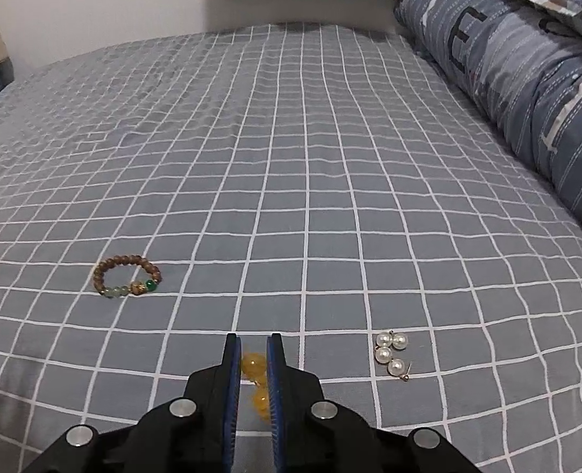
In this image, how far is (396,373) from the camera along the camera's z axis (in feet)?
0.671

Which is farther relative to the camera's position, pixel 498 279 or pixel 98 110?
pixel 98 110

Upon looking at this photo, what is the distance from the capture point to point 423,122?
52.9 centimetres

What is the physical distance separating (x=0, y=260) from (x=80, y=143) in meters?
0.298

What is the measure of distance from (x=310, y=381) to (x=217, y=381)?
2.6cm

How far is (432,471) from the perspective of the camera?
0.049 m

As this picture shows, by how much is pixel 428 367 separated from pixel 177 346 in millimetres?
183

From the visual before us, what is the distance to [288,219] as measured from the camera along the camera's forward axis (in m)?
0.330

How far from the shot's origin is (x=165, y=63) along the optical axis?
753mm

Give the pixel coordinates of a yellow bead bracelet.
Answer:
(255,364)

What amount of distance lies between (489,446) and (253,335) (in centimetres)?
19.3

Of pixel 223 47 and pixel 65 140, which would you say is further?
pixel 223 47

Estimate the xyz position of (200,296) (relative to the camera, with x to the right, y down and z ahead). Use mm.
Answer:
(-72, 48, 255)

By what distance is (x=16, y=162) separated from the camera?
18.52 inches

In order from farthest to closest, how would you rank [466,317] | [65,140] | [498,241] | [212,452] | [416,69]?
[416,69] → [65,140] → [498,241] → [466,317] → [212,452]

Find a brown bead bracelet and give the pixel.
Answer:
[126, 276]

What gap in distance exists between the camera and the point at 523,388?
0.609 ft

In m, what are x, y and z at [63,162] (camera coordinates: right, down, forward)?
(-0.373, -0.132, 0.447)

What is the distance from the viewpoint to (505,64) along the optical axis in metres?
0.420
